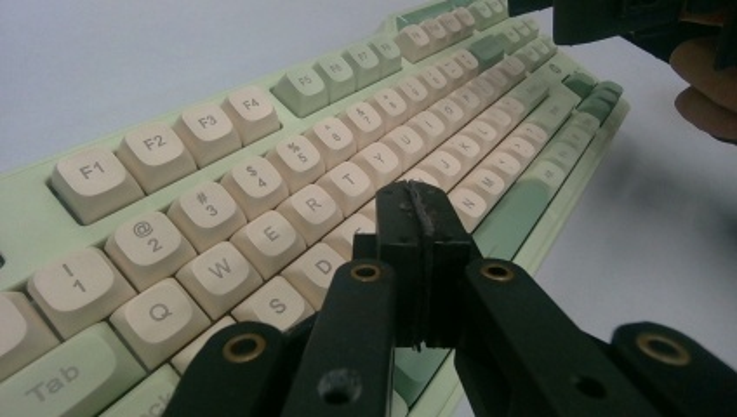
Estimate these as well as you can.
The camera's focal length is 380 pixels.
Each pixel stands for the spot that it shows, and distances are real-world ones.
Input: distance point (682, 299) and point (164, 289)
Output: 0.254 metres
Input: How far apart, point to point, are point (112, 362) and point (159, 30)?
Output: 0.195 metres
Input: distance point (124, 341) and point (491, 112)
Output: 0.184 metres
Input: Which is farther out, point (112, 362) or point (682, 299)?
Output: Point (682, 299)
